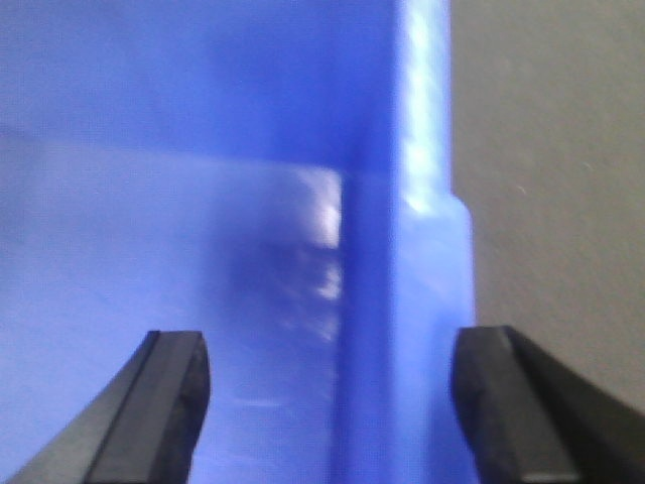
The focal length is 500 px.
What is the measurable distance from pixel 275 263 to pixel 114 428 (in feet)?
0.76

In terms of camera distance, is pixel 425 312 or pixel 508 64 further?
pixel 508 64

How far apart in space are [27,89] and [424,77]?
9.81 inches

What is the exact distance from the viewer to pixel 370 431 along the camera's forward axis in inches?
6.32

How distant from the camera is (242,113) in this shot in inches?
11.35

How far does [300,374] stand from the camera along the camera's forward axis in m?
0.29

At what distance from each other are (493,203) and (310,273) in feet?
0.45

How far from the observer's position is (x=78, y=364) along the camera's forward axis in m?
0.28

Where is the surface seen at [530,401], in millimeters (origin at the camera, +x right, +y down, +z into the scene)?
(36, 30, 86)

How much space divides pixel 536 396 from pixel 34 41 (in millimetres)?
271

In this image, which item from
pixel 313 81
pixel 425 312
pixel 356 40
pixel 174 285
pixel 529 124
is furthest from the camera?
pixel 529 124

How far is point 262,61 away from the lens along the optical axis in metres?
0.25

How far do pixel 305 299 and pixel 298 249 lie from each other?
0.03 m

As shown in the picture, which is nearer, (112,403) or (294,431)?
(112,403)

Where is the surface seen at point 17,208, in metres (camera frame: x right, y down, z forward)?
(-0.196, -0.011, 0.325)

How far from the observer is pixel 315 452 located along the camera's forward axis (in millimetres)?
268

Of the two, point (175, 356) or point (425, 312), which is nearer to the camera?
point (175, 356)

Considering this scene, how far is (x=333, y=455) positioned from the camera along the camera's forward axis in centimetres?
26.4

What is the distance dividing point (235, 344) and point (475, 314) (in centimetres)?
14.4

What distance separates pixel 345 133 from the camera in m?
0.28

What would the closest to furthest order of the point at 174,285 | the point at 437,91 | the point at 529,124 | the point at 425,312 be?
the point at 425,312 < the point at 437,91 < the point at 174,285 < the point at 529,124

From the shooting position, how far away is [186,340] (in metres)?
0.10

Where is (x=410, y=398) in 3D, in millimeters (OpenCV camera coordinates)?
(22, 42, 122)
